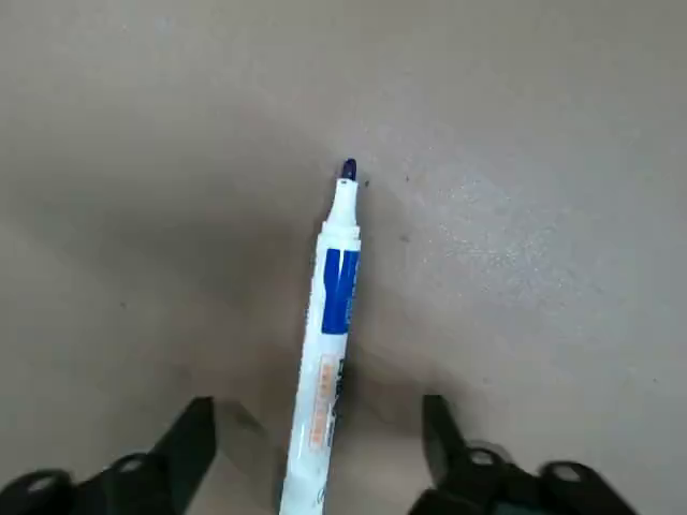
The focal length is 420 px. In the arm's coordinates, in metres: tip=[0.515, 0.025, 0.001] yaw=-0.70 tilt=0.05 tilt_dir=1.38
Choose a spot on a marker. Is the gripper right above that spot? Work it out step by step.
Marker: at (326, 354)
Where the gripper would land: (322, 404)
Offset right in the image ≈ 0.003 m
Offset up in the image ≈ 0.025 m
Image right, in the arm's axes = (cos(yaw), sin(yaw)) = (cos(-0.70), sin(-0.70)) = (0.765, -0.644)
Image up, in the arm's axes = (-sin(yaw), cos(yaw)) = (0.644, 0.765)
Move = offset right × image right + offset up × image up = 0.003 × (0.765, -0.644) + 0.025 × (0.644, 0.765) = (0.018, 0.017) m
Target = tip + move = (0.515, 0.025) + (0.018, 0.017) = (0.533, 0.042) m
Distance to move = √(0.018² + 0.017²) = 0.025 m
Lined up (within 0.02 m)? 0.025 ≥ 0.02, so no
